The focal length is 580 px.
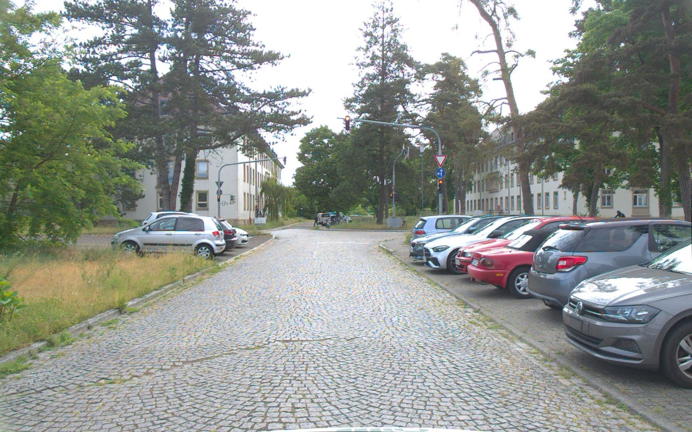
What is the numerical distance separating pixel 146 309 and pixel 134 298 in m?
0.88

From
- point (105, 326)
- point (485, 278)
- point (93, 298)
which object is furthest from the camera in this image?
point (485, 278)

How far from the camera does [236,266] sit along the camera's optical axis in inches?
722

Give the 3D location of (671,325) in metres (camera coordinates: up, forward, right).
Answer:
(-0.98, 5.29, 2.90)

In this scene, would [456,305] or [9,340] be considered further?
[456,305]

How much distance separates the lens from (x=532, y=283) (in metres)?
9.32

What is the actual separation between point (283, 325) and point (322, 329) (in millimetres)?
580

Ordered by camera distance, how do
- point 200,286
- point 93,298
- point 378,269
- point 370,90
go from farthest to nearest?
1. point 370,90
2. point 378,269
3. point 200,286
4. point 93,298

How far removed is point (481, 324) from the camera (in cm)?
873

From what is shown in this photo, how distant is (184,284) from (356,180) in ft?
158

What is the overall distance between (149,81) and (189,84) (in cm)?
357

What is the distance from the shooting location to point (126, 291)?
9.72 metres

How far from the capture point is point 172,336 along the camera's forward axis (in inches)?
298

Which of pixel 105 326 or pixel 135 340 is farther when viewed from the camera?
pixel 105 326

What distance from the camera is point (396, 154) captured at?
5836 centimetres

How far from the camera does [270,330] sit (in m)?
7.80

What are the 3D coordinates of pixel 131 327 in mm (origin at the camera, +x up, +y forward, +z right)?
(-1573, 8358, -3162)

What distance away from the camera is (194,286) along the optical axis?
13404 mm

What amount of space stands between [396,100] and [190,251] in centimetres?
4457

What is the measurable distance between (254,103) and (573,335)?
3709cm

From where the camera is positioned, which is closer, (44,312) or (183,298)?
(44,312)

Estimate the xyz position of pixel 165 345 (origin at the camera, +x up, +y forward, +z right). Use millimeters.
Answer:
(-1533, 7025, -2252)

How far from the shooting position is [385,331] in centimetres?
786
